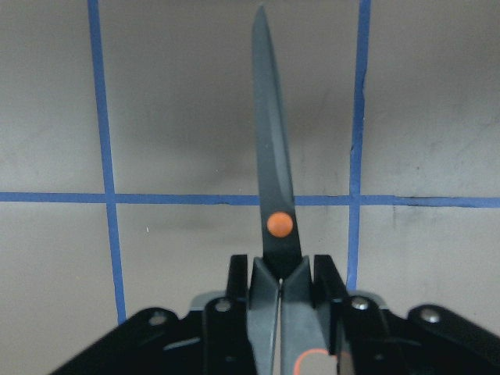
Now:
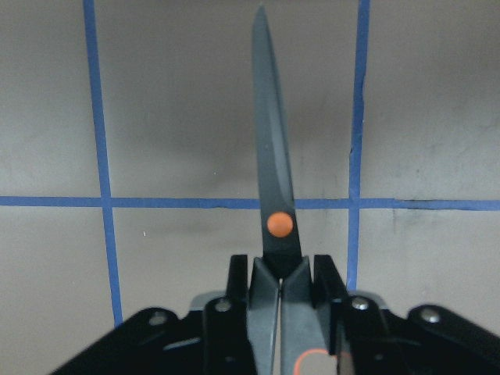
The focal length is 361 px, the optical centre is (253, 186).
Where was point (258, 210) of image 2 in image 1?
[258, 209]
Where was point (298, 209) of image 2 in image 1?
[298, 206]
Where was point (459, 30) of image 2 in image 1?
[459, 29]
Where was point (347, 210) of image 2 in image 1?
[347, 207]
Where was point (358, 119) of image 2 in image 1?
[359, 117]
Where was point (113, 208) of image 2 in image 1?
[117, 205]
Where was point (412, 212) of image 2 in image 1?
[413, 209]
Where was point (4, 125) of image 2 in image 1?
[10, 122]
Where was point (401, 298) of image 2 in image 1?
[402, 296]
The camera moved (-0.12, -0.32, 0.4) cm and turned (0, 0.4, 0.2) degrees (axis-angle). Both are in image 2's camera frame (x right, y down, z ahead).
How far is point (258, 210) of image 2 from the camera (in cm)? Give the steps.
Match in image 1: (258, 209)
Lens distortion: small
Without the rotation = (258, 209) rotated by (0, -0.4, -0.2) degrees = (256, 209)
Disparity in x = 256 − 258 = -2 px, too small to triangulate
Depth by eye ≈ 34.5 cm
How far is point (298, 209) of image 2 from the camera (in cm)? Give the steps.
Match in image 1: (298, 206)
Lens distortion: small
Without the rotation = (298, 206) rotated by (0, -0.4, -0.2) degrees = (296, 206)
Disparity in y = 206 − 209 = -3 px, too small to triangulate
Depth by eye ≈ 34.4 cm
